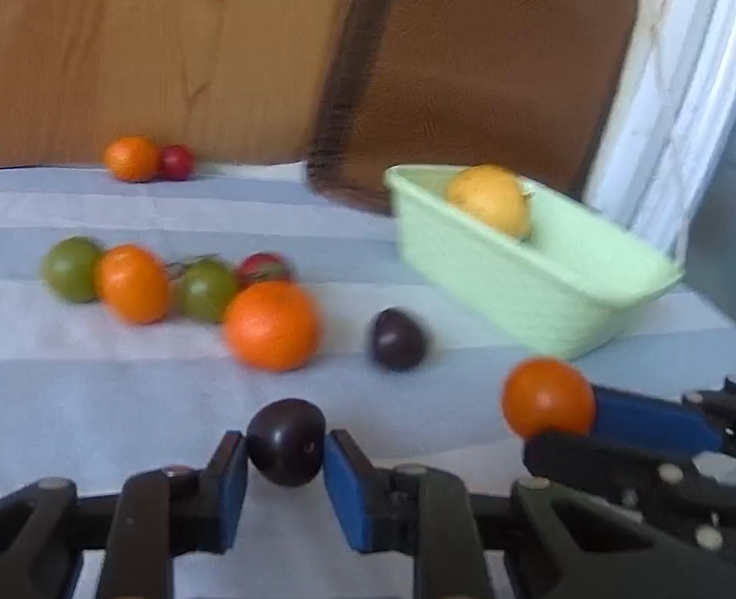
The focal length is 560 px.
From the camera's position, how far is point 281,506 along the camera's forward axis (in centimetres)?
16.7

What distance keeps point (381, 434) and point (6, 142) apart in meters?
0.337

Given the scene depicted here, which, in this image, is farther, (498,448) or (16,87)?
(16,87)

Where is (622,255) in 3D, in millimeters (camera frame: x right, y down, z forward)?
(194, -34, 393)

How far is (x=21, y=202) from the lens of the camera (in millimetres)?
296

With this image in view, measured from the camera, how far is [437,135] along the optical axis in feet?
1.678

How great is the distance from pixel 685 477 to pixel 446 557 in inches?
3.67

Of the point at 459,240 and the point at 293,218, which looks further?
the point at 293,218

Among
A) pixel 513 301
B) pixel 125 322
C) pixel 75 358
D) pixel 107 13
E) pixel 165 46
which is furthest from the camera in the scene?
pixel 165 46

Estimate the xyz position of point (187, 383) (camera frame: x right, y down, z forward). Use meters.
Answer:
(-0.067, 0.031, 0.202)

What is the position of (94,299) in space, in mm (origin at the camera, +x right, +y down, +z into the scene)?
(-117, 0, 222)

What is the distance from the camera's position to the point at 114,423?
0.565 feet

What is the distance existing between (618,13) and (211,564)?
64.7cm

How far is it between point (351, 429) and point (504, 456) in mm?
65

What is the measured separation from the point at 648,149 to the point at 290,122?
18.70 inches

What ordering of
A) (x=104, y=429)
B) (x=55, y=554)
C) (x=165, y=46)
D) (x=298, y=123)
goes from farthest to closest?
(x=298, y=123) → (x=165, y=46) → (x=104, y=429) → (x=55, y=554)

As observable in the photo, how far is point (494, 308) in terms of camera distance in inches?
12.22

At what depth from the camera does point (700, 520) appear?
0.118m

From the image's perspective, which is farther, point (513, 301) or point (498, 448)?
point (513, 301)

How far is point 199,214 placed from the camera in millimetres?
346

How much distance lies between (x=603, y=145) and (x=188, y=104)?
51.9cm

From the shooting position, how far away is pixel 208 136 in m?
0.424

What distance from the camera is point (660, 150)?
65.1 centimetres
